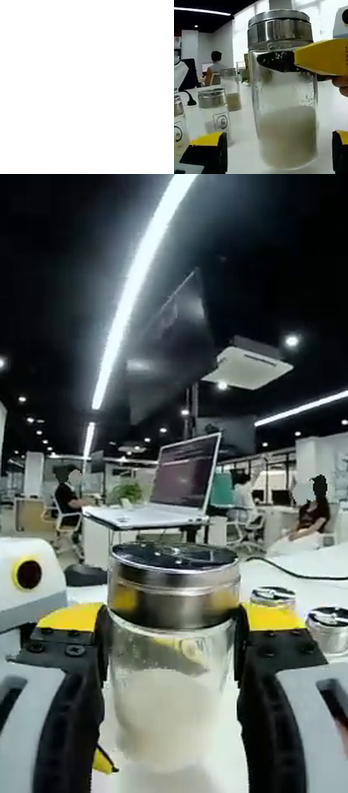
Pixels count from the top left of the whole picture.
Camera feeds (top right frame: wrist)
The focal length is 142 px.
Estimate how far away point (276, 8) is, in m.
2.984
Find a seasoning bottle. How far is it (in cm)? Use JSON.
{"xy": [282, 89], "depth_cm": 9.1}
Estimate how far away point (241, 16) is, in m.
3.930
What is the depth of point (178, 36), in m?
3.824
